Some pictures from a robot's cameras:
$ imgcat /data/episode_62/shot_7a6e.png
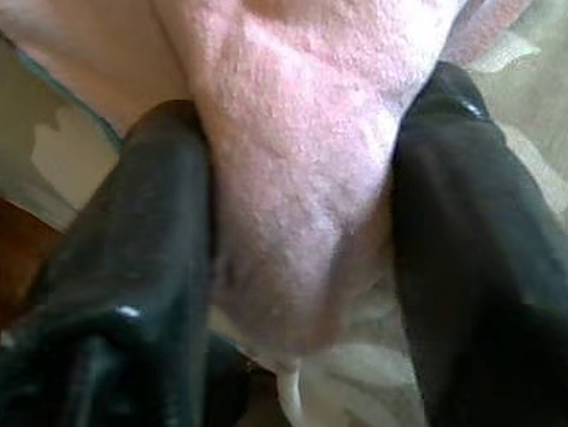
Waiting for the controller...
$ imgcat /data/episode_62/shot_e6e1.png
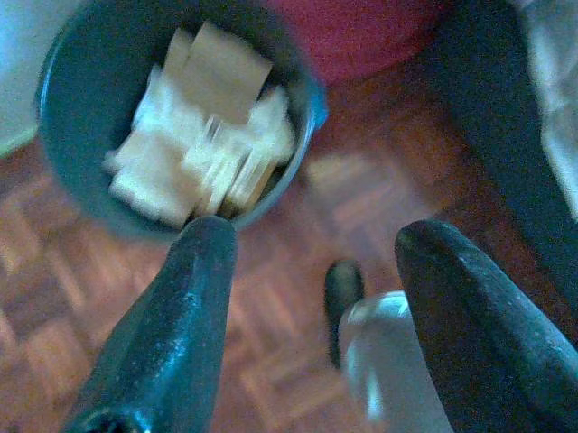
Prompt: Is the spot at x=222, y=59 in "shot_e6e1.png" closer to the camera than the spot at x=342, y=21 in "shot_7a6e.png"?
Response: no

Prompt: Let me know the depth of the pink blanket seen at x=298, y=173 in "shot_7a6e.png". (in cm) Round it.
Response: 7

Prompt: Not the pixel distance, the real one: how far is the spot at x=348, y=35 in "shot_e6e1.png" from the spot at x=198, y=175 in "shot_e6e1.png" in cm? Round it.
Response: 30

